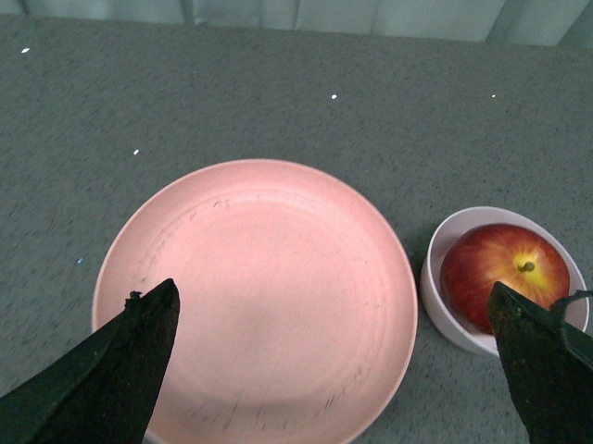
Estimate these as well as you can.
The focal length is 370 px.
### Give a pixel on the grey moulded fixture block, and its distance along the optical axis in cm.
Not in this picture

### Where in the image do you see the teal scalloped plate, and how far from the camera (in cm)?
No teal scalloped plate in this image

